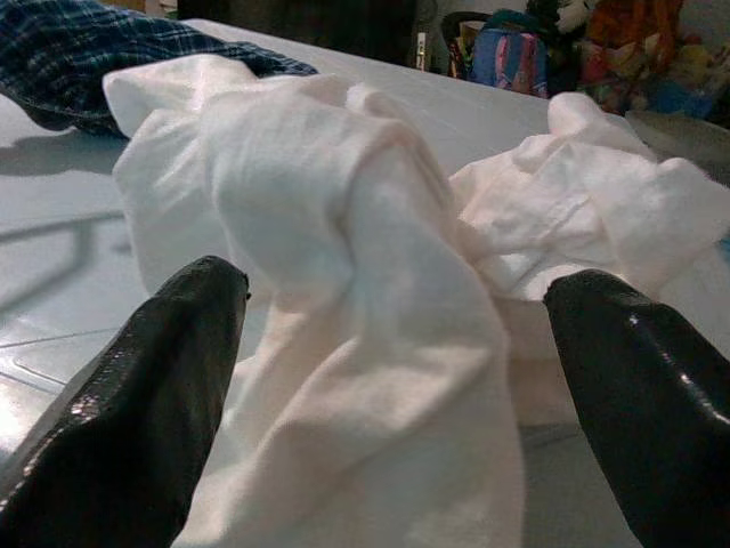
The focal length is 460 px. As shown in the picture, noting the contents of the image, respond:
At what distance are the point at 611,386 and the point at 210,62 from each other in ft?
0.86

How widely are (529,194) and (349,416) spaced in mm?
120

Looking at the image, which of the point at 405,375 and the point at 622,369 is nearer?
the point at 622,369

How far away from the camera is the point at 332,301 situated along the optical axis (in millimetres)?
123

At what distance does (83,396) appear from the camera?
57mm

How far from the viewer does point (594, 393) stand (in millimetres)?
84

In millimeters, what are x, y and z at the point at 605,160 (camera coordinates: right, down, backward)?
(90, -41, -174)

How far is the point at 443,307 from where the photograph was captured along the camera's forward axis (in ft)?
0.36

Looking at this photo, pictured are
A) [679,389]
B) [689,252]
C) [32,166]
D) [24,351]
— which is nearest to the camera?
[679,389]

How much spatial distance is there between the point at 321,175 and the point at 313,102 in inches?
1.08

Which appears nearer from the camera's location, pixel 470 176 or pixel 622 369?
pixel 622 369

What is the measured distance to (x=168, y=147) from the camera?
0.654ft

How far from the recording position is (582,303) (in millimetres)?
89

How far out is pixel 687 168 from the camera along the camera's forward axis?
0.501ft

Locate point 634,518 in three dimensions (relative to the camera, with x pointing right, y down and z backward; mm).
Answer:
(43, 40, -73)

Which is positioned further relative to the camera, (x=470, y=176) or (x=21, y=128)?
(x=21, y=128)

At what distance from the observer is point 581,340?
3.50 inches

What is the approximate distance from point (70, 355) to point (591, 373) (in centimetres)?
22.5

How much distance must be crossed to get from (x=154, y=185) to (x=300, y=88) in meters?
0.10

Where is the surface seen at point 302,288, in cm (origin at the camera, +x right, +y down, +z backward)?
(-1.7, 0.5, -12.5)

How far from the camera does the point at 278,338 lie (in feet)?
0.43

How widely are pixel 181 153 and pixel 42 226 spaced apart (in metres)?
0.16

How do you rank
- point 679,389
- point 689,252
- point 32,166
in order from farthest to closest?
point 32,166 → point 689,252 → point 679,389
